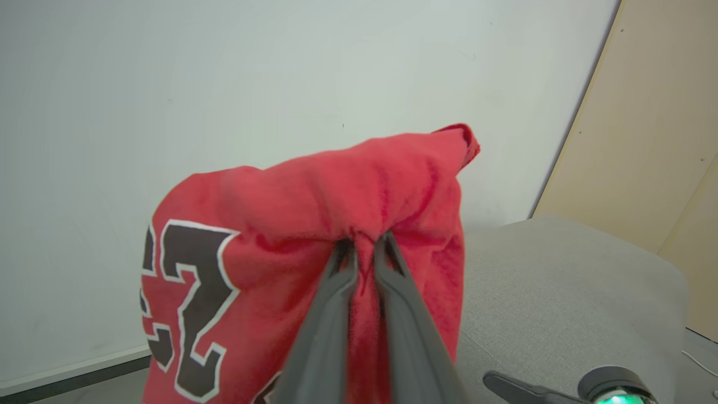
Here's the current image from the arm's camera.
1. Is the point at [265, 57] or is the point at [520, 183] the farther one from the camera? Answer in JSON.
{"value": "point at [520, 183]"}
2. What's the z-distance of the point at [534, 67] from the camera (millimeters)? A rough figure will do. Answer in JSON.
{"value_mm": 1052}
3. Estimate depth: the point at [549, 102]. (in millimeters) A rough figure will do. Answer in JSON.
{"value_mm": 1234}
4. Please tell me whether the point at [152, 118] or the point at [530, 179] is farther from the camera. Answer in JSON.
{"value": "point at [530, 179]"}
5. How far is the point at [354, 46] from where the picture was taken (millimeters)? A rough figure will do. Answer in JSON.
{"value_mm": 621}
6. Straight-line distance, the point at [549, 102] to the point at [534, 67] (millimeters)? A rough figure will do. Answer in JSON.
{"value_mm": 271}
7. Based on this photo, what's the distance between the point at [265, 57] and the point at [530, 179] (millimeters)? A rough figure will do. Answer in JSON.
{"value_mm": 1417}
